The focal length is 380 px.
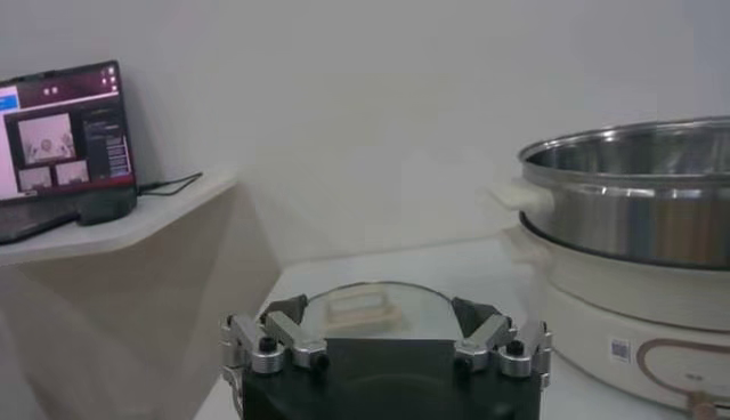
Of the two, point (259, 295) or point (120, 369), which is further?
point (120, 369)

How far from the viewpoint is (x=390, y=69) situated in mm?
682

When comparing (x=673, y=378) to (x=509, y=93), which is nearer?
(x=673, y=378)

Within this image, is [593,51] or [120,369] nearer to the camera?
[593,51]

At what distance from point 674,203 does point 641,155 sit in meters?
0.236

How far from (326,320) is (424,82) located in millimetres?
450

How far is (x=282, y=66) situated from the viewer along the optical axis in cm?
69.8

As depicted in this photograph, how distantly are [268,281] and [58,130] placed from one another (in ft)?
1.671

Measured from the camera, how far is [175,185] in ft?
2.371

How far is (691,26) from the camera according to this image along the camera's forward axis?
62.0cm

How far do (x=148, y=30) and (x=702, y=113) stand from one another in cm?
101.8

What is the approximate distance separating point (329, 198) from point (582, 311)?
0.509 metres

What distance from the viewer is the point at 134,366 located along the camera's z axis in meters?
0.954

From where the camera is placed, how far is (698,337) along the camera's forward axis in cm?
30.6

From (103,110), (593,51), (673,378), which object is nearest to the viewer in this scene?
(673,378)

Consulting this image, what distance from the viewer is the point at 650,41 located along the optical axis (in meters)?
0.632

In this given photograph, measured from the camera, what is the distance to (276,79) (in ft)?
2.312

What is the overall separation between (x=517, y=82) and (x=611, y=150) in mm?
246

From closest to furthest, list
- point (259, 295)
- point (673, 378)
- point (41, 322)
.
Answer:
point (673, 378), point (259, 295), point (41, 322)

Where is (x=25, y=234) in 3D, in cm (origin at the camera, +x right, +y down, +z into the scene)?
(-47.3, 3.2, 51.4)

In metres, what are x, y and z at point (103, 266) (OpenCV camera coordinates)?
(-0.615, 0.128, 0.867)

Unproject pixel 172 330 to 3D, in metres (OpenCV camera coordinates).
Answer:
(-0.472, 0.288, 0.907)

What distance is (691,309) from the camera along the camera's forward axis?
30.1 cm
